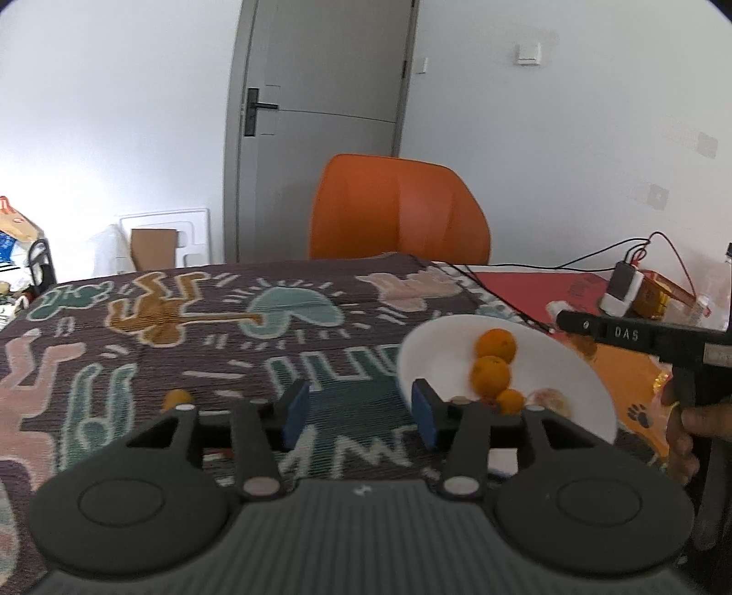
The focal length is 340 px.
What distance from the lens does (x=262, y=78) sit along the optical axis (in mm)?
1260

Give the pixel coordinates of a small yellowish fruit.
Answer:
(176,397)

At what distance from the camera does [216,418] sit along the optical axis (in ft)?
0.291

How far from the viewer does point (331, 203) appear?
2.286 ft

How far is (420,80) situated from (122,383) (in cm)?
173.0

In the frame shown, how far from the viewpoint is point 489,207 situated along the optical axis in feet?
3.758

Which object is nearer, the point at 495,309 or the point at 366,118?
the point at 495,309

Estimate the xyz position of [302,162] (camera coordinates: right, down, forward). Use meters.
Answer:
(-0.293, -0.698, 1.541)

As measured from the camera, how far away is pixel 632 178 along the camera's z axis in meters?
0.609

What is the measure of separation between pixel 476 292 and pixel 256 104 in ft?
4.572

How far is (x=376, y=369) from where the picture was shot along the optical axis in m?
0.310

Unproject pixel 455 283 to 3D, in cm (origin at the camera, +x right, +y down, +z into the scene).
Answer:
(13.5, -3.2, 48.2)

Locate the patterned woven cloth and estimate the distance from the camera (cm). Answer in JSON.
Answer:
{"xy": [182, 320], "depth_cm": 33.2}

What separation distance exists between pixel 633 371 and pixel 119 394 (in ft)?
1.985

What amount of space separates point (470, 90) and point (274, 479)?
1.447 metres

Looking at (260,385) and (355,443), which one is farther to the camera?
(260,385)

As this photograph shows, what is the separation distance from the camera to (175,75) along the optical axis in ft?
3.598

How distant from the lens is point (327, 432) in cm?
23.9

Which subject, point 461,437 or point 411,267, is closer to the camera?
point 461,437
